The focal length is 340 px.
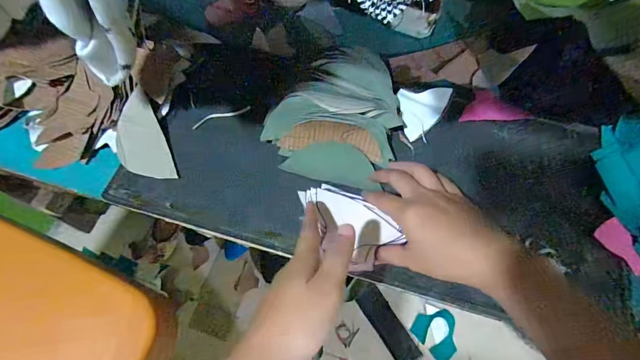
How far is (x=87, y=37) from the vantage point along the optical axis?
19.3cm

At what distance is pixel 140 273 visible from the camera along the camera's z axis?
3.071 ft

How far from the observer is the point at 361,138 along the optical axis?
355 mm

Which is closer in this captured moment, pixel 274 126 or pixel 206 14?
pixel 274 126

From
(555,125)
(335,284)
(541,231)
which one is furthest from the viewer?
(555,125)

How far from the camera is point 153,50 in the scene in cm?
40.1

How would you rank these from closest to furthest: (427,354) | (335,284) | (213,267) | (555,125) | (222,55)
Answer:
(335,284) < (555,125) < (222,55) < (427,354) < (213,267)

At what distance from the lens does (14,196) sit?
0.754 meters

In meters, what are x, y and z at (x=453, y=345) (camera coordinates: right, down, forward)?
(0.340, 0.421, 0.847)

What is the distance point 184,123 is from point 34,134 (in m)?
0.174

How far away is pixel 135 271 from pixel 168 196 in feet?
2.442

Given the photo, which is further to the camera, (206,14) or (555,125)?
(206,14)

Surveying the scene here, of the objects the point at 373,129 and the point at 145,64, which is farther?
the point at 145,64

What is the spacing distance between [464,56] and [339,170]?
9.98 inches

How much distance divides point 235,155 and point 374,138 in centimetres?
15.9

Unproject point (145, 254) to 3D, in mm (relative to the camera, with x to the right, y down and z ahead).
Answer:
(-479, 206, 936)

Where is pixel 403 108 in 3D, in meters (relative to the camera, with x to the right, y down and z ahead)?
(0.100, -0.085, 0.401)

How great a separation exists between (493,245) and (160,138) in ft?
1.149

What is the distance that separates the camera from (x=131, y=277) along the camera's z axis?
941mm

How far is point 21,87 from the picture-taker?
0.423 meters

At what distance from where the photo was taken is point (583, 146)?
1.215 feet

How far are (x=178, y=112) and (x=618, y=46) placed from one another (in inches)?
21.46

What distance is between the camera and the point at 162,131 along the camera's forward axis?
388mm
